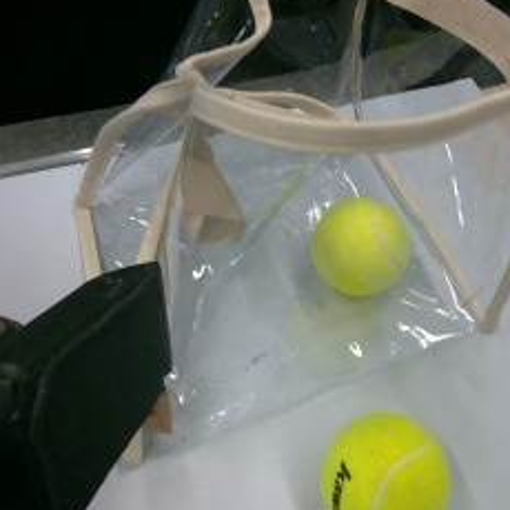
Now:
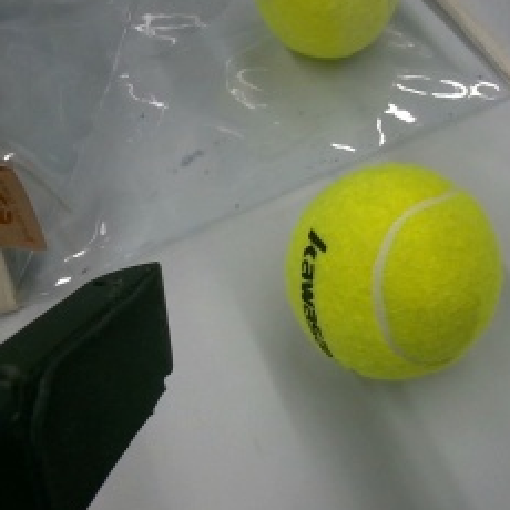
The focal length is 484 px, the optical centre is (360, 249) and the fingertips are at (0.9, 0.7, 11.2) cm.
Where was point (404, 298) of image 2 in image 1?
out of view
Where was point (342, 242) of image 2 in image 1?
[360, 477]
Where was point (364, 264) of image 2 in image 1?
[371, 494]
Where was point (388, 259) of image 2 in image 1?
[383, 495]
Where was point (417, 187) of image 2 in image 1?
[404, 444]
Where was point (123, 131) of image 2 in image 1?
[213, 330]
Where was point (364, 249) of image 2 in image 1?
[371, 485]
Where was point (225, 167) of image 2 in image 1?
[280, 368]
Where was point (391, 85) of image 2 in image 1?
[397, 319]
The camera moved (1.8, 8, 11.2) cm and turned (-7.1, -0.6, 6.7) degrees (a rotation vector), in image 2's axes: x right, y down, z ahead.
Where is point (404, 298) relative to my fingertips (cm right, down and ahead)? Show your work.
In image 1: out of view, so can't triangulate
Estimated depth ≈ 12.2 cm
Right of the camera = (x - centre x) · depth / focal length = (404 - 360) · 12.2 / 484 = 1.1 cm
Down from the camera = (y - centre y) · depth / focal length = (298 - 249) · 12.2 / 484 = 1.2 cm
Offset = (right, down, depth) - fingertips = (1.1, 1.2, 12.2) - (0.9, 0.7, 11.2) = (0.2, 0.5, 1.0) cm
Between the fingers? maybe
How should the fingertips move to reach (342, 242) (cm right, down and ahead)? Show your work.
In image 1: (360, 477)
Lens distortion: small
With the camera's turn undone = (360, 477) rotated by (7.1, 0.6, -6.7) degrees = (387, 406)
Parallax in y = 406 - 242 = 164 px
Pixels from centre = 406 - 249 = 157 px
Depth = (focal length · move down - pixels from centre · move ahead) / parallax = (484 · 8 - 157 · 11.2) / 164 = (3872 - 1758.4) / 164 = 2113.6 / 164 = 12.9 cm
Right of the camera = (x - centre x) · depth / focal length = (342 - 360) · 12.9 / 484 = -0.5 cm
Down from the camera = (y - centre y) · depth / focal length = (242 - 249) · 12.9 / 484 = -0.2 cm
Offset = (right, down, depth) - fingertips = (-0.5, -0.2, 12.9) - (0.9, 0.7, 11.2) = (-1.4, -0.9, 1.7) cm
Between the fingers? no
